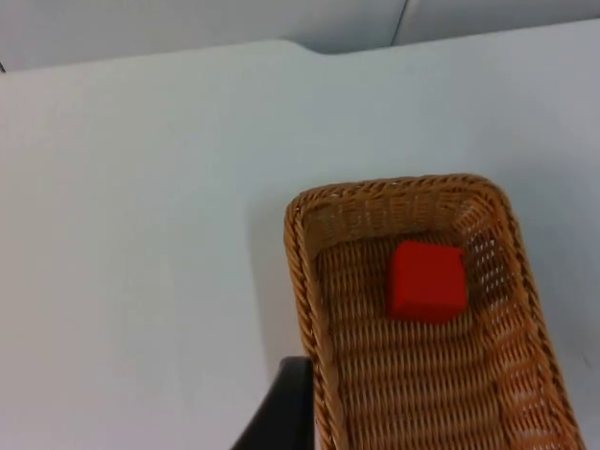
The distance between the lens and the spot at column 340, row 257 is 0.501 meters.
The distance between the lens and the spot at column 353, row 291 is 0.490 meters.
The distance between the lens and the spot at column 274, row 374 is 0.469 meters.
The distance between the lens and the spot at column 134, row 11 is 0.536 meters.
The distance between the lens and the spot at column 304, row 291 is 0.433 meters.
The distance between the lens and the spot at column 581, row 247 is 0.539 meters.
